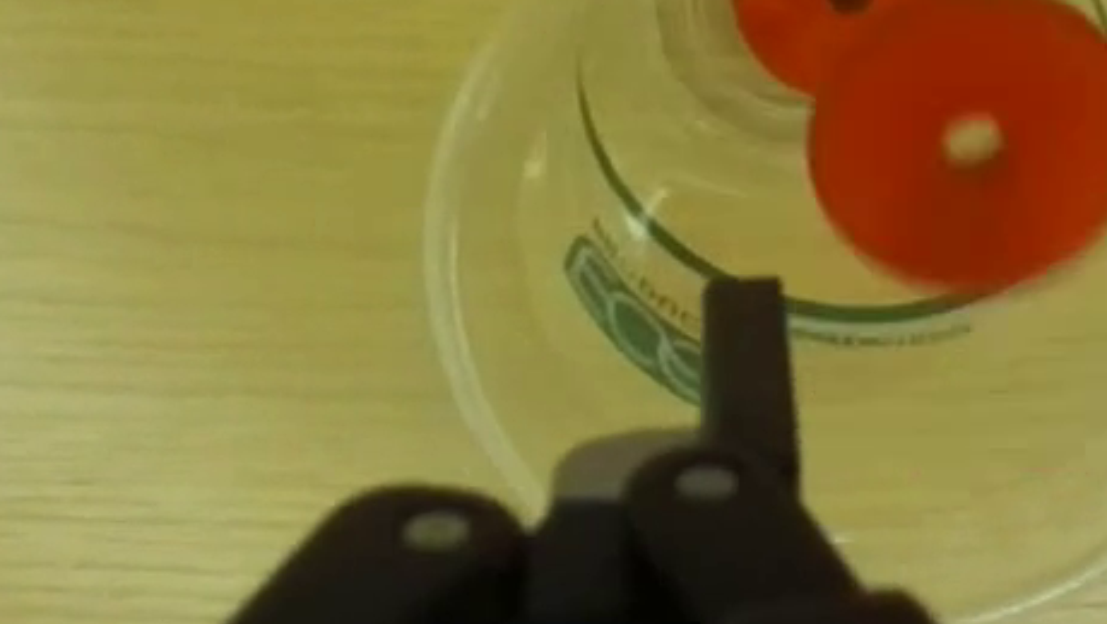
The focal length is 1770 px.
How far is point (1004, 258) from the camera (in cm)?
23.0
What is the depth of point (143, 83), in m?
0.291
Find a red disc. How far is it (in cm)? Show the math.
Location: (973, 131)
Opposite edges: (862, 255), (1093, 24)
Span in pixels = sqrt((1093 - 862)**2 + (255 - 24)**2) = 327 px
Physical span ~ 4.2 cm
Depth = focal length * physical span / span in pixels = 1770 * 4.2 / 327 = 22.7 cm
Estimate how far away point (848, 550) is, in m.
0.326
